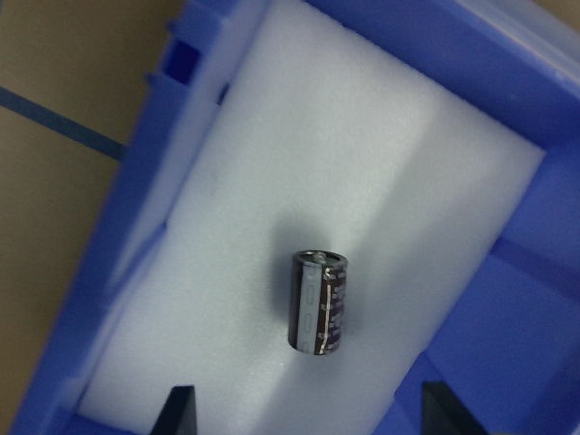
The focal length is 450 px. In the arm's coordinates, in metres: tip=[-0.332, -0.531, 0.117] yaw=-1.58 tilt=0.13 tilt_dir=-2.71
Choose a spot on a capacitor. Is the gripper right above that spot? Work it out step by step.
Capacitor: at (319, 271)
Spot straight below the gripper: (282, 290)
Offset right in the image ≈ 0.020 m
Offset up in the image ≈ 0.017 m
Image right, in the arm's axes = (cos(yaw), sin(yaw)) = (cos(-1.58), sin(-1.58)) = (-0.009, -1.000)
Image up, in the arm's axes = (-sin(yaw), cos(yaw)) = (1.000, -0.009)
Move = offset right × image right + offset up × image up = 0.020 × (-0.009, -1.000) + 0.017 × (1.000, -0.009) = (0.017, -0.020) m
Goal = tip + move = (-0.332, -0.531) + (0.017, -0.020) = (-0.315, -0.551) m
Distance to move = √(0.017² + (-0.020)²) = 0.026 m
Lined up (within 0.02 m)? 0.026 ≥ 0.02, so no
